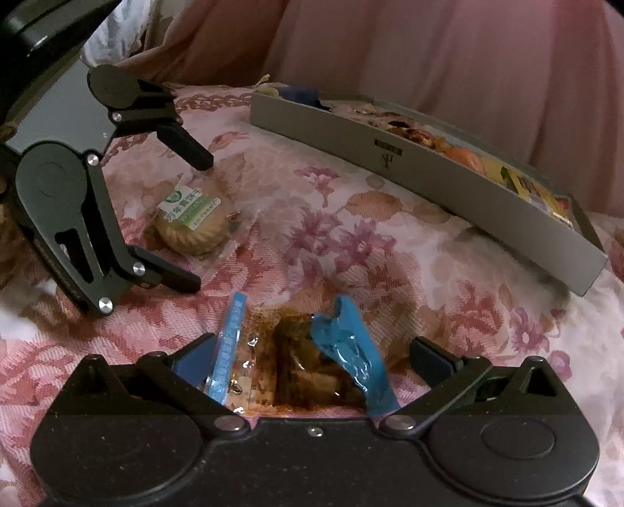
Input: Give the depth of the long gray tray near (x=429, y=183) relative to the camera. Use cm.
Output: 19.2 cm.
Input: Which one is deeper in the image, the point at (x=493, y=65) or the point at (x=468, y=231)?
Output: The point at (x=493, y=65).
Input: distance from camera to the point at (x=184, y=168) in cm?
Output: 22.9 cm.
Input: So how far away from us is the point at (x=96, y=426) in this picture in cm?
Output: 4.4 cm.
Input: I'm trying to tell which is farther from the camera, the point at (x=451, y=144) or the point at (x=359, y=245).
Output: The point at (x=451, y=144).
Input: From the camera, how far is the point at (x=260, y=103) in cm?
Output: 25.9 cm.
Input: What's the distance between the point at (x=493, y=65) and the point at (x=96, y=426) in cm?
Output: 60.9 cm.
